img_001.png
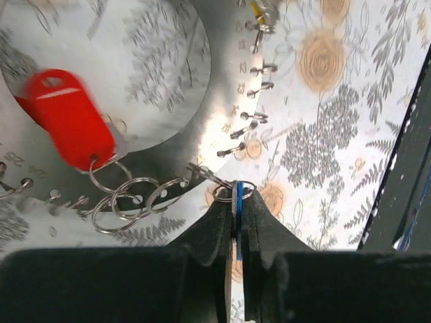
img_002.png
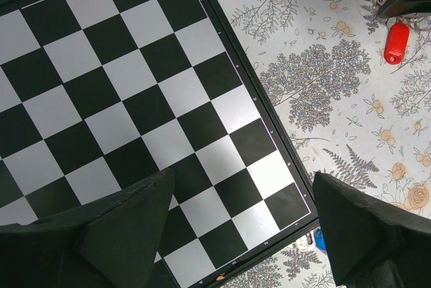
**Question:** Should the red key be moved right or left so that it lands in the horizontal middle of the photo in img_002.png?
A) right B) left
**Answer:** B)

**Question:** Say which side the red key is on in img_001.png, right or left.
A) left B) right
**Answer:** A)

